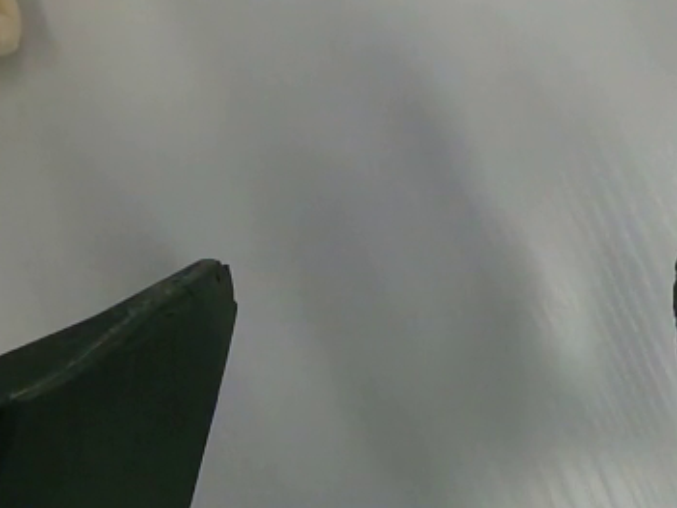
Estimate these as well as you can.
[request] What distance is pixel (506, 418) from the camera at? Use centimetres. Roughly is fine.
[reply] From the lens, pixel (506, 418) is about 19 centimeters away.
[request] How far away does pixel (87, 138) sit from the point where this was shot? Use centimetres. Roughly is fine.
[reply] The image puts pixel (87, 138) at a depth of 21 centimeters.
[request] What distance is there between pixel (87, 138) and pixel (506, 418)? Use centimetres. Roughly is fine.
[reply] Pixel (87, 138) and pixel (506, 418) sit about 13 centimeters from each other.
